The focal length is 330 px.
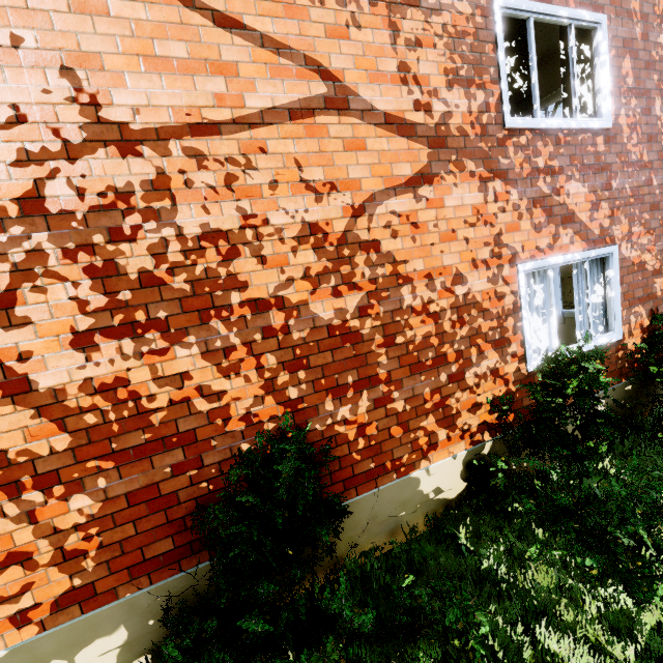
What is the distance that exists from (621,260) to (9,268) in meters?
7.09

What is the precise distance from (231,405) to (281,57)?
124 inches

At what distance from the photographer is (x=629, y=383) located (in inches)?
205

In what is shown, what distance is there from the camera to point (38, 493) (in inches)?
99.4

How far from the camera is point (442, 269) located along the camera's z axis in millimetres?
3748

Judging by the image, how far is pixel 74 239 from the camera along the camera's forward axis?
2.49 metres

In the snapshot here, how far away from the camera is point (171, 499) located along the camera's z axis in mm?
2873

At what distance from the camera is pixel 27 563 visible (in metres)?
2.53

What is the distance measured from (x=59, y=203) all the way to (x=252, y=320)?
5.38 ft

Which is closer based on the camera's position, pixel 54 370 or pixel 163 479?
pixel 54 370

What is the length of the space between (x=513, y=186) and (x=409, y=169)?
4.89 feet

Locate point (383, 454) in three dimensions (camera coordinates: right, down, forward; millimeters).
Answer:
(574, 1346, 3635)

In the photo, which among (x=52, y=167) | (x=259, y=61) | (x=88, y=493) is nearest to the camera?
(x=52, y=167)

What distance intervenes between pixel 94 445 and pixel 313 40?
13.1 feet

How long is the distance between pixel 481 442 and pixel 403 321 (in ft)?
6.34

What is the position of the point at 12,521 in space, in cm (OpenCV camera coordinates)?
(-238, 142, 248)

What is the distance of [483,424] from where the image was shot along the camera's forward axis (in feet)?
12.4

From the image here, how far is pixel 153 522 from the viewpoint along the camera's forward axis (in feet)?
9.30

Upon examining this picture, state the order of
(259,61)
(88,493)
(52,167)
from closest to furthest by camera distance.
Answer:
(52,167), (88,493), (259,61)

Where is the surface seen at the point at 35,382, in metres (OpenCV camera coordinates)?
(-2.20, 0.38, 2.47)

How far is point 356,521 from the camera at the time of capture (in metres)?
3.57

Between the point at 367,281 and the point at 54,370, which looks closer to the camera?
the point at 54,370

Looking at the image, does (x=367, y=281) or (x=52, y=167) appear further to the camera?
(x=367, y=281)
